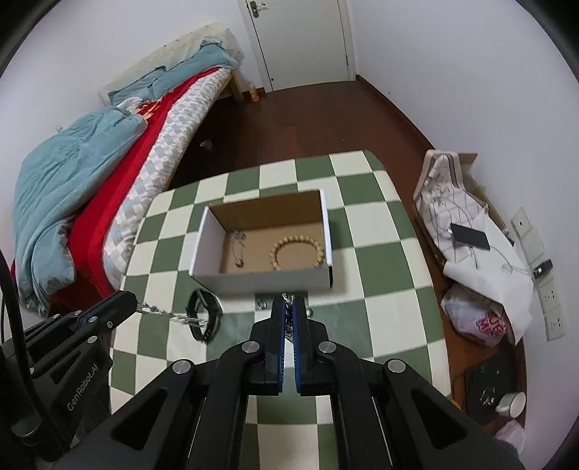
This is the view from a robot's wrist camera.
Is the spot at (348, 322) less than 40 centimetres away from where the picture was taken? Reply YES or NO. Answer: YES
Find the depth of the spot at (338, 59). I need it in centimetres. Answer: roughly 158.6 centimetres
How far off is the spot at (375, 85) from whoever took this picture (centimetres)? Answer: roughly 145.3 centimetres
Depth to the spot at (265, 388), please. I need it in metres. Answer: roughly 0.061 metres
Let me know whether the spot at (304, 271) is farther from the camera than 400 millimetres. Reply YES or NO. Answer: NO
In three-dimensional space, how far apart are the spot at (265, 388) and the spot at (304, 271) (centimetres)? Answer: roughly 19.6 centimetres
